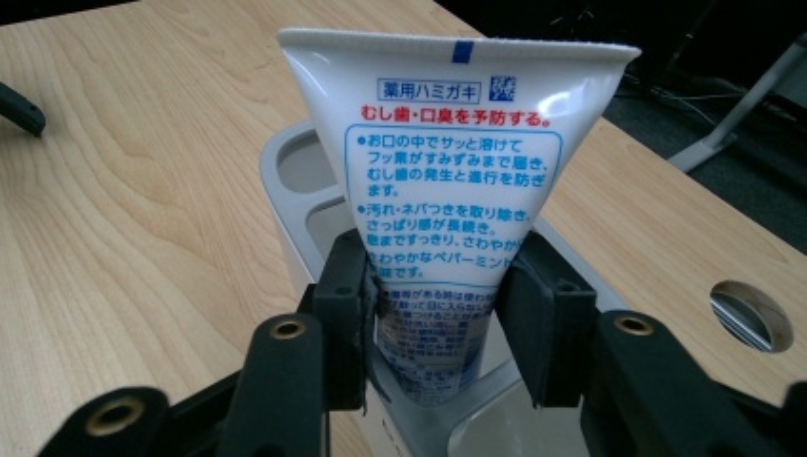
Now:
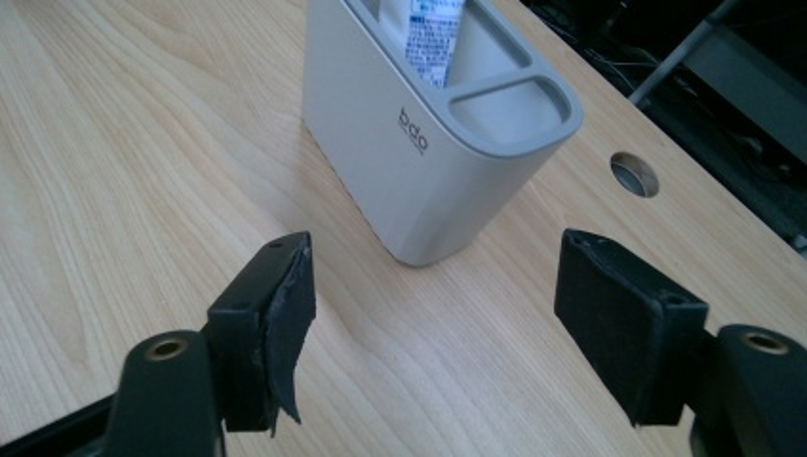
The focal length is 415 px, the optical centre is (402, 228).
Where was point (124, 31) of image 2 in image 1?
[110, 215]
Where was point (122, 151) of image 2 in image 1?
[79, 382]
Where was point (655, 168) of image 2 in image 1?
[780, 300]
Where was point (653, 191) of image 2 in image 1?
[784, 337]
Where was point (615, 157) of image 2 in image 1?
[716, 287]
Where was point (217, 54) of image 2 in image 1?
[207, 226]
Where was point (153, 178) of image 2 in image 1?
hidden
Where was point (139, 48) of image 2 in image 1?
[123, 234]
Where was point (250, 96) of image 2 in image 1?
[238, 277]
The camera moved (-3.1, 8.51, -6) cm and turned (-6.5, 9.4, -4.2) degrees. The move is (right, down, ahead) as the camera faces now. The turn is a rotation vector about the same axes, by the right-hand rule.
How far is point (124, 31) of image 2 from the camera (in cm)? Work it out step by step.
In image 1: (110, 215)
Lens distortion: small
Without the rotation = (110, 215) rotated by (6.5, -9.4, 4.2) degrees = (-8, 134)
Parallax in x = -8 - 124 = -132 px
Pixels from centre = -8 - 402 = -410 px
Depth = (focal length · move right - pixels from centre · move ahead) / parallax = (415 · (-3.1) - (-410) · (-6)) / (-132) = (-1286.5 - 2460) / (-132) = -3746.5 / (-132) = 28.4 cm
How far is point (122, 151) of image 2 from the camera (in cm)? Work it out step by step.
In image 1: (79, 382)
Lens distortion: small
Without the rotation = (79, 382) rotated by (6.5, -9.4, 4.2) degrees = (-43, 321)
Parallax in y = 321 - 151 = 170 px
Pixels from centre = 321 - 228 = 93 px
Depth = (focal length · move down - pixels from centre · move ahead) / parallax = (415 · 8.51 - 93 · (-6)) / 170 = (3531.65 - (-558)) / 170 = 4089.65 / 170 = 24.1 cm
